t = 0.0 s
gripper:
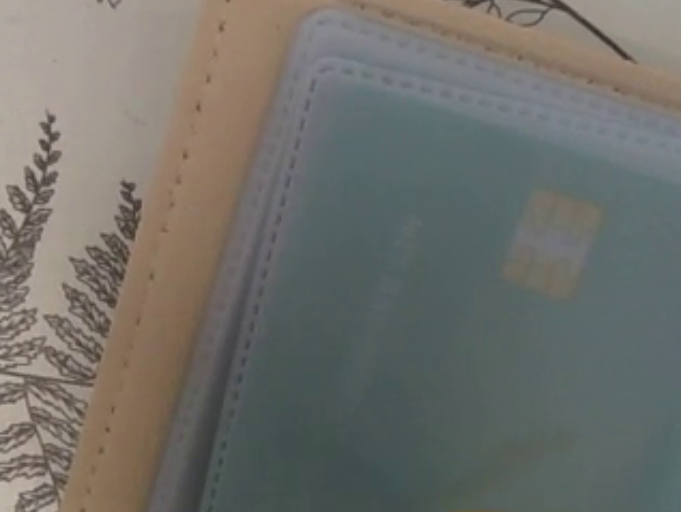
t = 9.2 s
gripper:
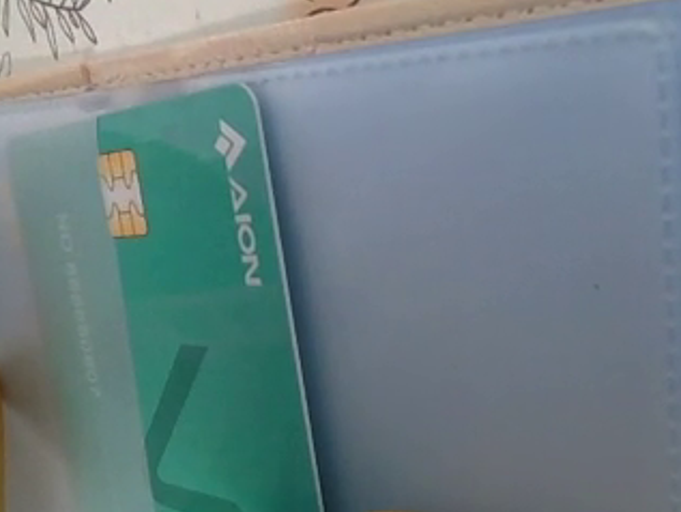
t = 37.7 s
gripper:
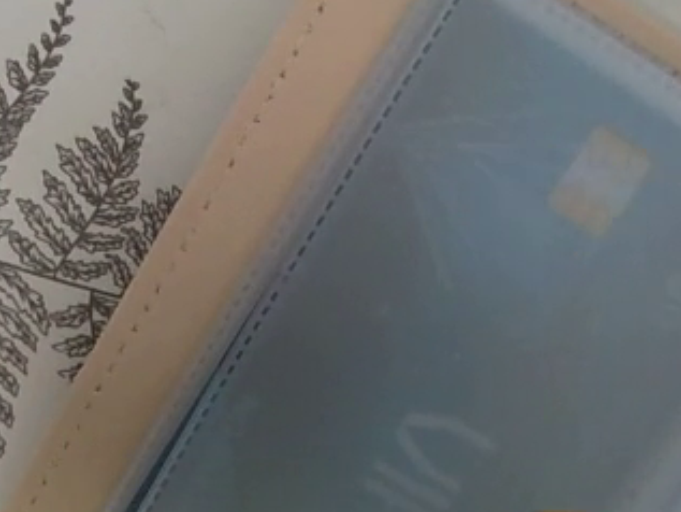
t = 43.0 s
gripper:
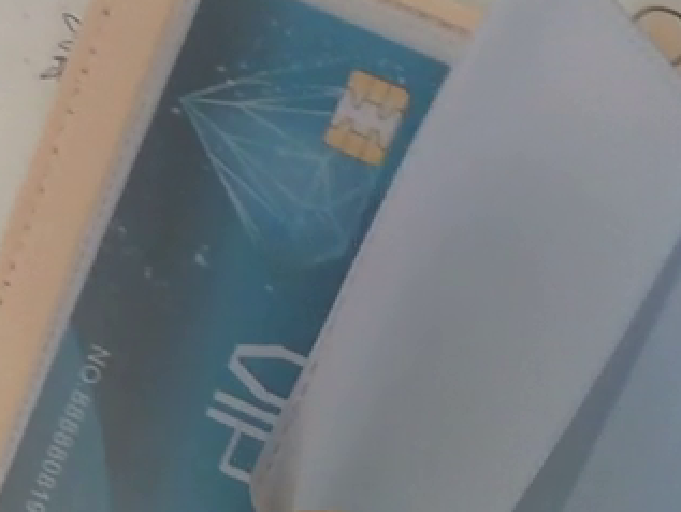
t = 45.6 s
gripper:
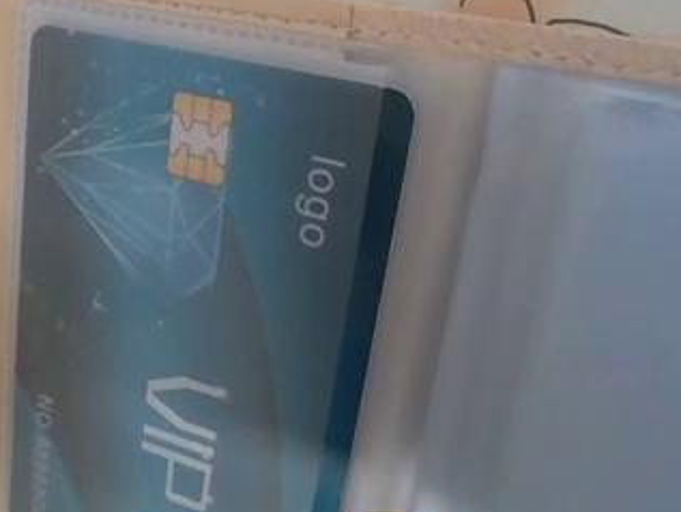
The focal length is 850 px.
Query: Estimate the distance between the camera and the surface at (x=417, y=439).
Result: about 4.5 inches
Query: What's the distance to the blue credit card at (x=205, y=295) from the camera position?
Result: about 4.5 inches
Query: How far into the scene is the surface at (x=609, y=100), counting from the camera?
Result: about 3.9 inches
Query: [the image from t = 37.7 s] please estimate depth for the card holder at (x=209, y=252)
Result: about 4.1 inches
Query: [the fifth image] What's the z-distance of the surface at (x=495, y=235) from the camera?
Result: about 4.1 inches
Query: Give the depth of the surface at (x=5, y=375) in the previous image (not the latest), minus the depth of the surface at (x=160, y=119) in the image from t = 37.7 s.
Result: 0.8 inches
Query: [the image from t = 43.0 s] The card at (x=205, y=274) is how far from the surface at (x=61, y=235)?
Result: about 1.0 inches
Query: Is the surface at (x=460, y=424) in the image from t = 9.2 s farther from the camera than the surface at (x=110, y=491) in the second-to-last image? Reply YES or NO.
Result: NO
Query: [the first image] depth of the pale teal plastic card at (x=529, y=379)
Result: about 4.2 inches
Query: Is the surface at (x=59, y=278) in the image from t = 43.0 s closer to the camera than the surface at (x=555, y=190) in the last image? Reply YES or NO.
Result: NO
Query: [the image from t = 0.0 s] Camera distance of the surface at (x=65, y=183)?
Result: about 4.1 inches
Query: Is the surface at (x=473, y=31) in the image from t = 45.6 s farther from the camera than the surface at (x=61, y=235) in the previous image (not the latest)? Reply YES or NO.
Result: NO
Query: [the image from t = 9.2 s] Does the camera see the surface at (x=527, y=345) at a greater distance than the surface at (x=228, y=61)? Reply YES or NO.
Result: NO
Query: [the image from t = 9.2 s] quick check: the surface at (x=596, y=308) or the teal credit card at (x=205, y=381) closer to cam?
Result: the surface at (x=596, y=308)
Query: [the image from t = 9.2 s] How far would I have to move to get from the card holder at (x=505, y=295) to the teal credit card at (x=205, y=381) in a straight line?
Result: about 1.7 inches
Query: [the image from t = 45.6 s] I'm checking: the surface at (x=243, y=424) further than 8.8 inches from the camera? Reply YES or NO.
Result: NO
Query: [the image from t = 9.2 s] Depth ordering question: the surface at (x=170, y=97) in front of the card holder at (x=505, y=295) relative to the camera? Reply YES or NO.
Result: NO
